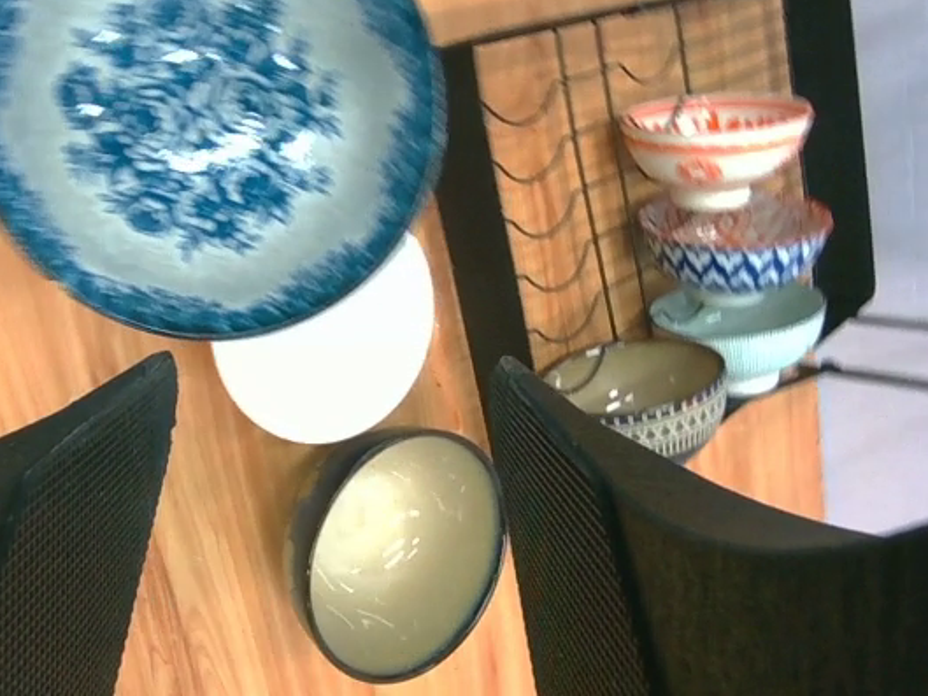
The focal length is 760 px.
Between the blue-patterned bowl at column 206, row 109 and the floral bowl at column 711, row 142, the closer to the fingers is the blue-patterned bowl.
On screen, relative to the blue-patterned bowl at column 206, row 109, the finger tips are lower.
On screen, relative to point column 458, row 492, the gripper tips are higher.
